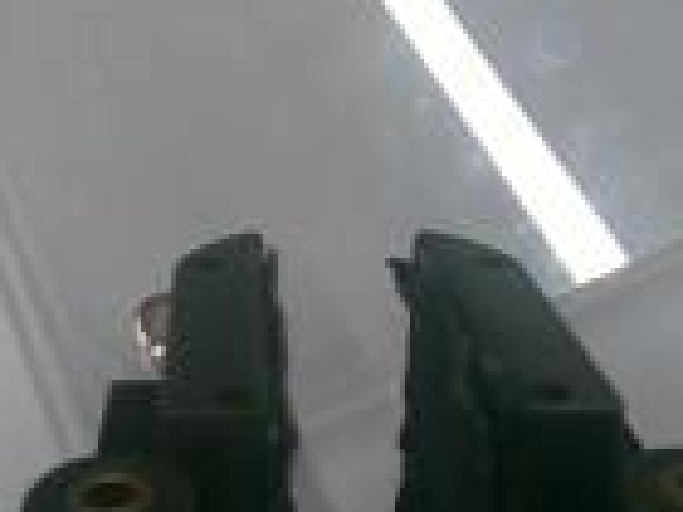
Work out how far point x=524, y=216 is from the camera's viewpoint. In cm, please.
It's 17.3 cm away.
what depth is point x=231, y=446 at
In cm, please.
Maybe 7.4 cm.
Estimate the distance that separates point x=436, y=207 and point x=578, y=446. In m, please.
approx 0.101 m
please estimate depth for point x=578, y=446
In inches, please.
Roughly 2.9 in.
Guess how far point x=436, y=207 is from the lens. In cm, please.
Its depth is about 17.3 cm.
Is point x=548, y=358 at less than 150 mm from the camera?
Yes.
